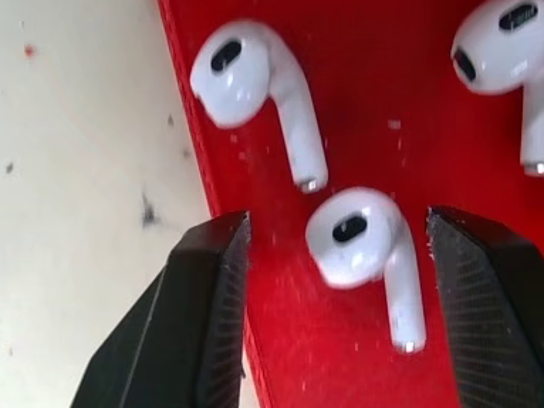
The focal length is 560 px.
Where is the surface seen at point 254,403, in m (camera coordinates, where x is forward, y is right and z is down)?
(0.119, -0.003, 0.041)

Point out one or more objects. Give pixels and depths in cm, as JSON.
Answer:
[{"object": "red tray", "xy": [460, 12], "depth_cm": 10.7}]

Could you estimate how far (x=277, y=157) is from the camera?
11.3 cm

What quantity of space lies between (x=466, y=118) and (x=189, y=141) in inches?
2.22

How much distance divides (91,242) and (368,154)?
0.200 ft

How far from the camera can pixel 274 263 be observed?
117mm

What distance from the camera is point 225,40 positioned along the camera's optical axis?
0.311ft

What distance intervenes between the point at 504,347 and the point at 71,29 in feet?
0.328

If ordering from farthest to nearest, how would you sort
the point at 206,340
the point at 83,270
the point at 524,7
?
1. the point at 83,270
2. the point at 524,7
3. the point at 206,340

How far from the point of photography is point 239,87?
3.74 inches

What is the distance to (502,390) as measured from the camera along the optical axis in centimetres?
6.8

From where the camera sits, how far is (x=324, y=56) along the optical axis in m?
0.110

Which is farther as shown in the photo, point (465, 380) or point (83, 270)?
point (83, 270)

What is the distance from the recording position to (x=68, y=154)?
0.394 ft

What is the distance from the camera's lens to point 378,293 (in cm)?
11.6

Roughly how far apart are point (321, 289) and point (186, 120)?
4.4cm

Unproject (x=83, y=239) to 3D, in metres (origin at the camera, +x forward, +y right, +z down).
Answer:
(0.122, -0.040, 0.007)

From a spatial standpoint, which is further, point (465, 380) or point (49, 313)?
point (49, 313)
